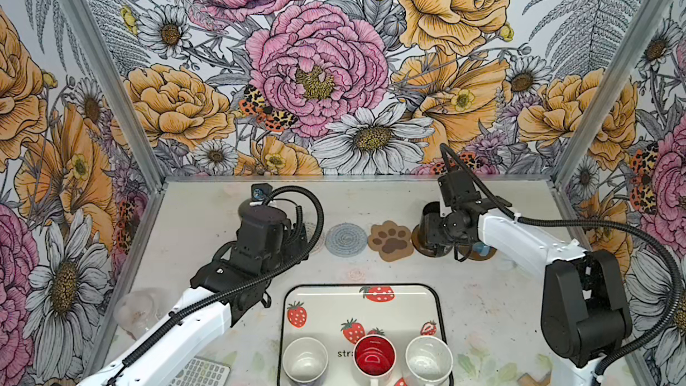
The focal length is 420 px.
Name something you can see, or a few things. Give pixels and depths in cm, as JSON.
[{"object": "grey woven round coaster", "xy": [346, 239], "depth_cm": 110.2}, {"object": "scratched brown round wooden coaster", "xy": [416, 239], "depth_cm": 108.5}, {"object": "cork paw print coaster", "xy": [393, 242], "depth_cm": 109.8}, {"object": "white mug purple handle", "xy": [306, 359], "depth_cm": 87.9}, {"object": "grey metal mug", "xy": [248, 210], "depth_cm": 102.8}, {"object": "white strawberry print tray", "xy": [339, 315], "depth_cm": 95.7}]
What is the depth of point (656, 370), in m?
0.91
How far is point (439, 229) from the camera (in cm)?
91.2
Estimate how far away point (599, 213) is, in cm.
111.6
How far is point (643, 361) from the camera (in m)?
0.94
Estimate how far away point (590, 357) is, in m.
0.56
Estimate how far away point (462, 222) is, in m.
0.74
